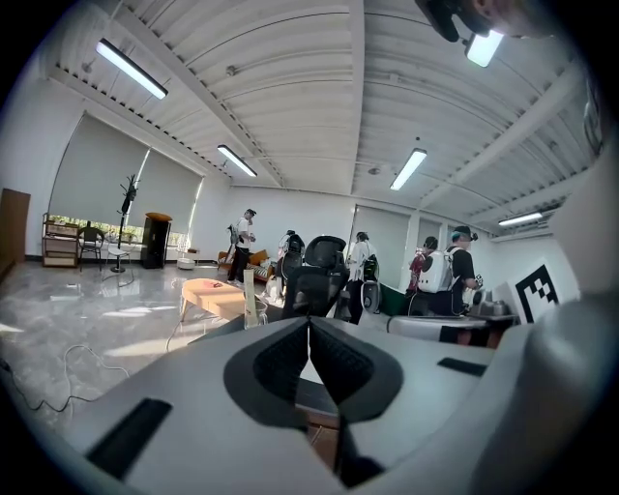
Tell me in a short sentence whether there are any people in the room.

Yes, several people are standing in the room.

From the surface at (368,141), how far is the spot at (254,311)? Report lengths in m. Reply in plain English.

Just about 2.59 meters.

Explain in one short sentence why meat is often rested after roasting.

Resting lets the juices settle back through the meat so fewer run out when it's cut.

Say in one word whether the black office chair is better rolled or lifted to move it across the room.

Rolled

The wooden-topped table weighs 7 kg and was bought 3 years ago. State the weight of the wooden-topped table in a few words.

It weighs 7 kg.

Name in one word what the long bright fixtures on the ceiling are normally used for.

Lighting

